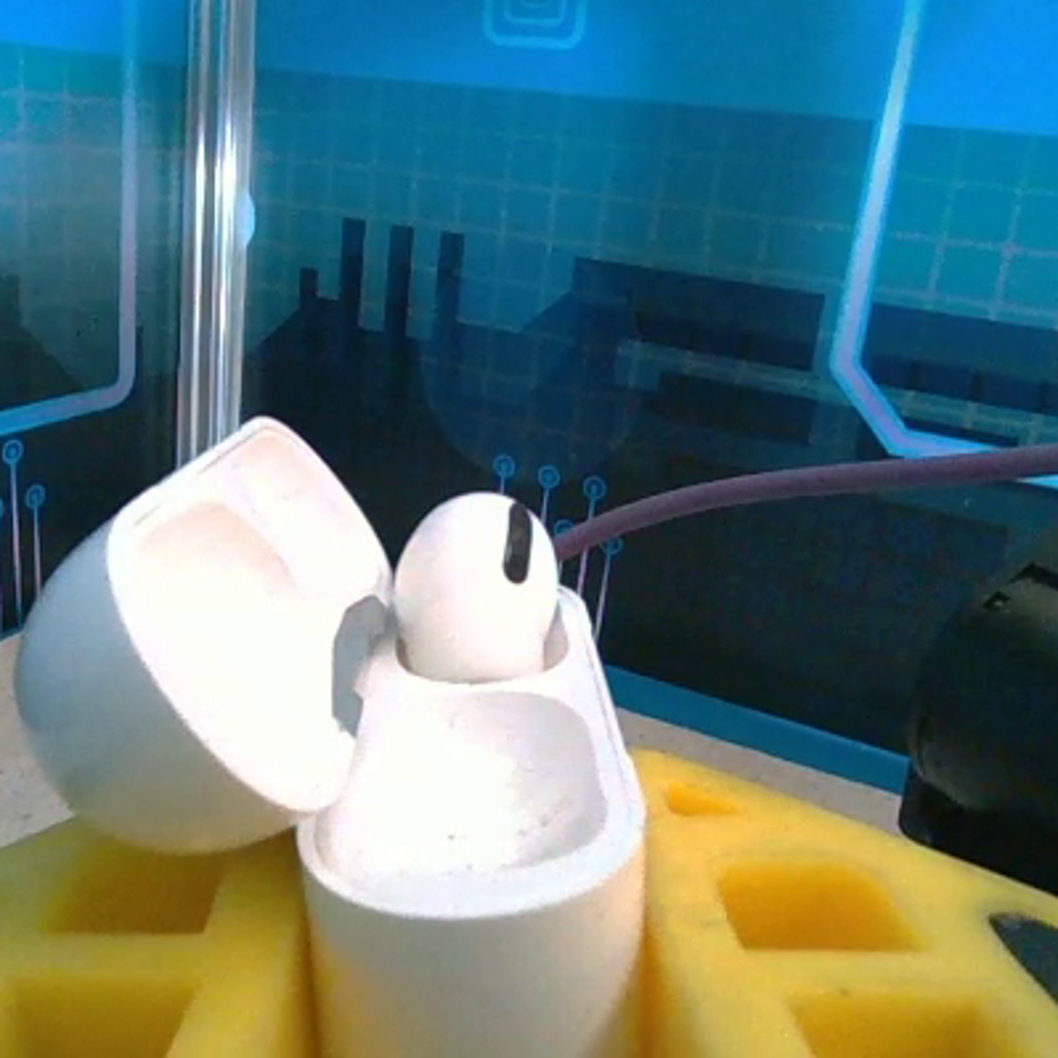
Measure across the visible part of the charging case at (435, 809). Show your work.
Physical span ≈ 4.2 cm
Opposite edges: (123, 511), (638, 1004)
Span in pixels = sqrt((638 - 123)^2 + (1004 - 511)^2) = 713 px
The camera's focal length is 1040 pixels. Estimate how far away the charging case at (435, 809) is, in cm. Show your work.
Depth = focal length * physical span / span in pixels = 1040 * 4.2 / 713 = 6.1 cm
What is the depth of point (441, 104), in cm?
75.4
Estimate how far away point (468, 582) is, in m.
0.086
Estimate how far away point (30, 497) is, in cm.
75.4
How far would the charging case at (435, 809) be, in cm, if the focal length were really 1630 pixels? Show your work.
Depth = focal length * physical span / span in pixels = 1630 * 4.2 / 713 = 9.6 cm
